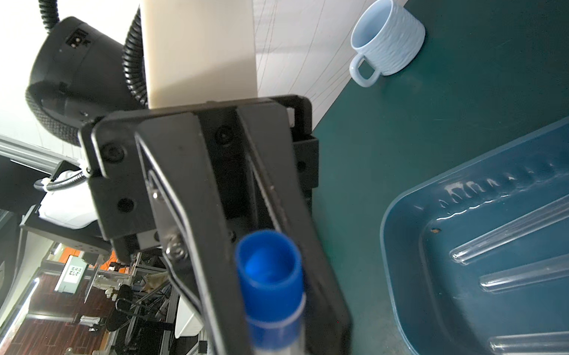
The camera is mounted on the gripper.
In camera coordinates, the point at (515,65) has a depth of 12.3 inches.
In camera coordinates, the point at (144,28) has a depth of 3.6 inches.
In camera coordinates, the point at (315,64) has a depth of 22.1 inches.
In camera coordinates, the point at (203,23) has a depth of 3.8 inches.
In camera coordinates, the point at (77,45) has a depth of 4.7 inches.
In camera coordinates, the point at (395,272) has a depth of 11.6 inches.
